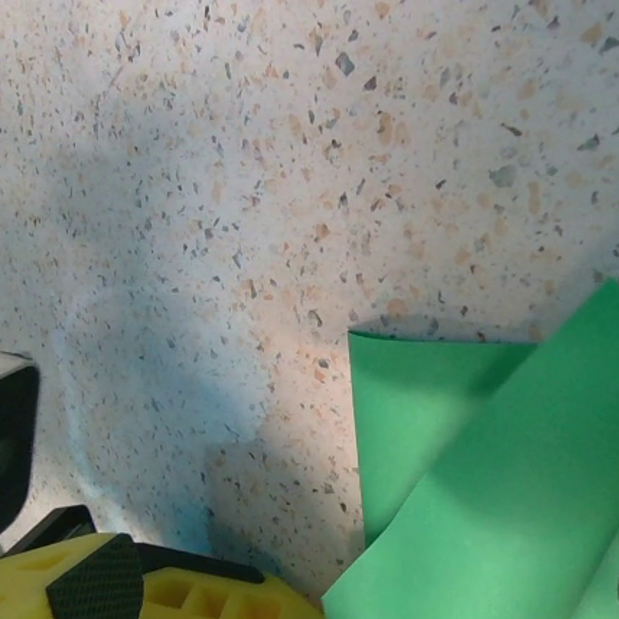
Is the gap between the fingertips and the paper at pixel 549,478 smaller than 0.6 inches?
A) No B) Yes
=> A) No
